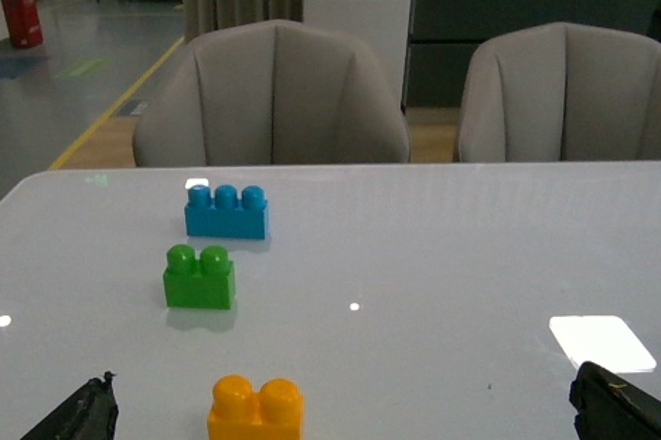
Operator: Tell me how far the end effector's fingertips are from the yellow block.
Robot: About 11.4 in
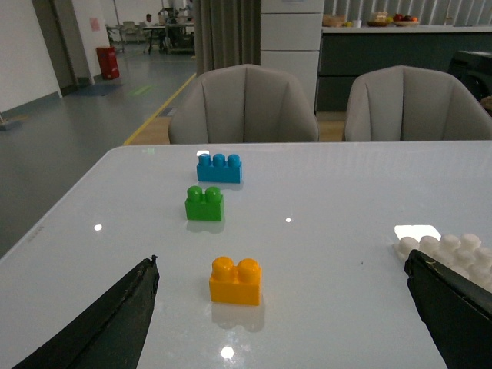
Operator: Tell me how far the end effector's fingertips are from the yellow block.
Robot: About 11.5 in
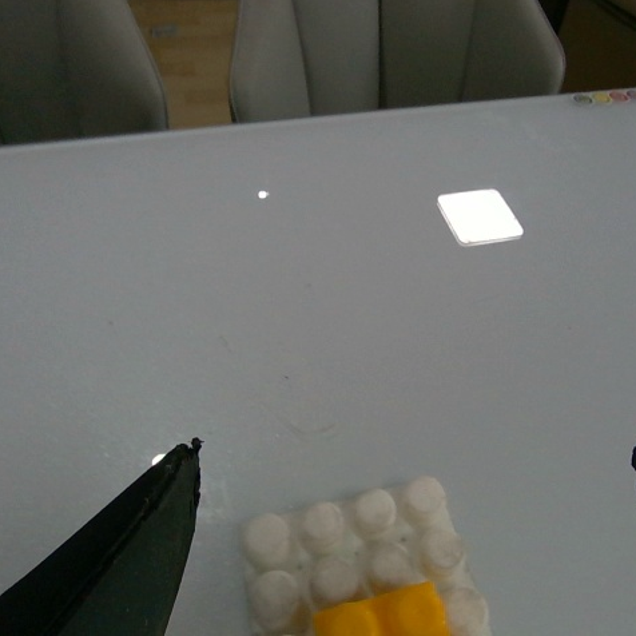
Operator: Tell me how far the end effector's fingertips are from the yellow block.
Robot: About 7.4 in
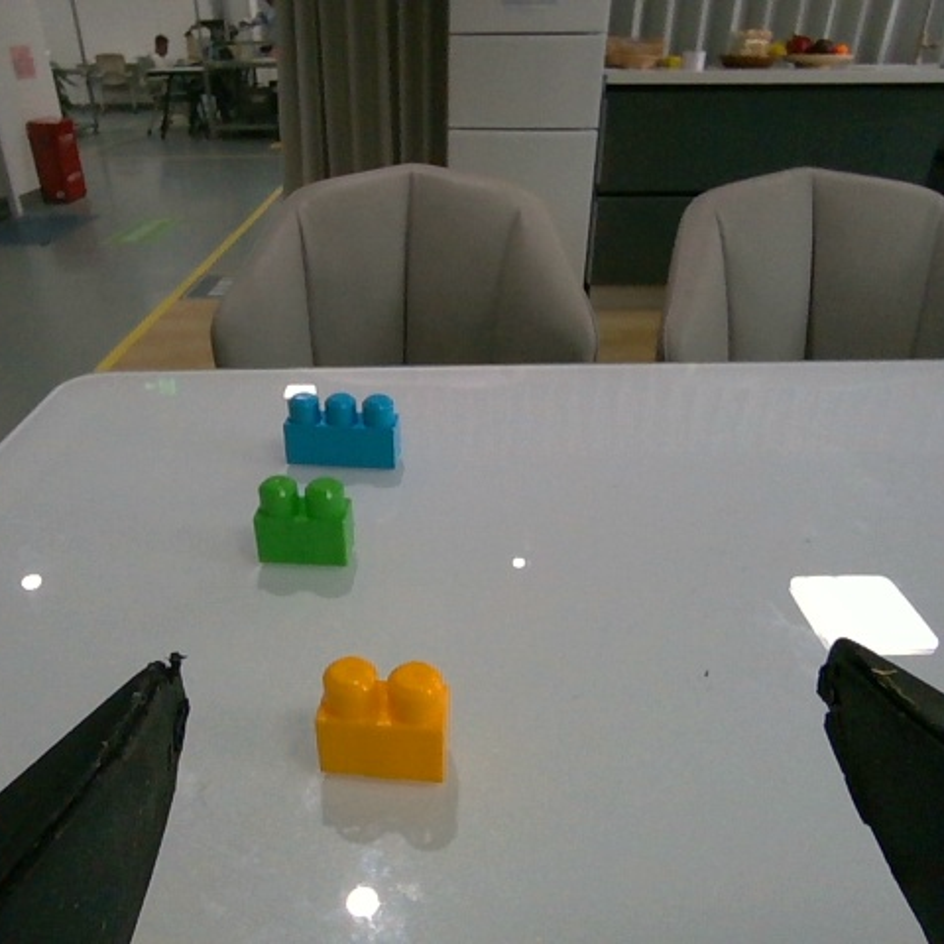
Operator: Tell me how far the end effector's fingertips are from the yellow block.
Robot: About 11.4 in
